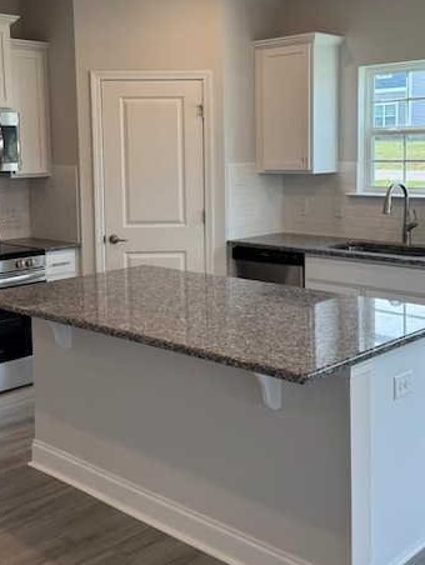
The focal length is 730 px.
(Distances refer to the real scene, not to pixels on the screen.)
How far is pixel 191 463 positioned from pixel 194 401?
0.25m

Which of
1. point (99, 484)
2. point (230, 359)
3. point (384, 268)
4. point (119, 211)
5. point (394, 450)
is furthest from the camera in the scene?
point (119, 211)

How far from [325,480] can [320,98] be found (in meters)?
3.16

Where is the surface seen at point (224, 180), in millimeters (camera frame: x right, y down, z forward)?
(84, -718, 5114)

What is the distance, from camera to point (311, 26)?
5.21 meters

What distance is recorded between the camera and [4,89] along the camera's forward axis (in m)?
4.80

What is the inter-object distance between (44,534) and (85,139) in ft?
9.10

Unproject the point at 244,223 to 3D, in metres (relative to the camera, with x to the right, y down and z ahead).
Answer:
(0.23, -0.43, 5.32)

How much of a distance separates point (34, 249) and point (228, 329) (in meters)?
2.59

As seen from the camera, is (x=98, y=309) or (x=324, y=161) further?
(x=324, y=161)

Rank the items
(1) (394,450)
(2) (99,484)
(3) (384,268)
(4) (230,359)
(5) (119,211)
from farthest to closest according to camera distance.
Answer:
(5) (119,211), (3) (384,268), (2) (99,484), (1) (394,450), (4) (230,359)

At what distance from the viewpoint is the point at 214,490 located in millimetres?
2901

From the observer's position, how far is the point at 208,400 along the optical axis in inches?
112

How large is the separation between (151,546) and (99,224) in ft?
8.55

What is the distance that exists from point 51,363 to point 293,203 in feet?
8.54

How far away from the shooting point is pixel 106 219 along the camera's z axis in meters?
5.12

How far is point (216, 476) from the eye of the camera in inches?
113

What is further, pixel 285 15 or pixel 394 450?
pixel 285 15

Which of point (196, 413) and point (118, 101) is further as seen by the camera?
point (118, 101)

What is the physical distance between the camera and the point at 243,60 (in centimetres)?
512

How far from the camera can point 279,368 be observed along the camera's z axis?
2.15 meters

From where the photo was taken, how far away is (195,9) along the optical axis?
16.1ft

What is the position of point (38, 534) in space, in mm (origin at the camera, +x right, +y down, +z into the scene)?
(-707, 1015, 3110)
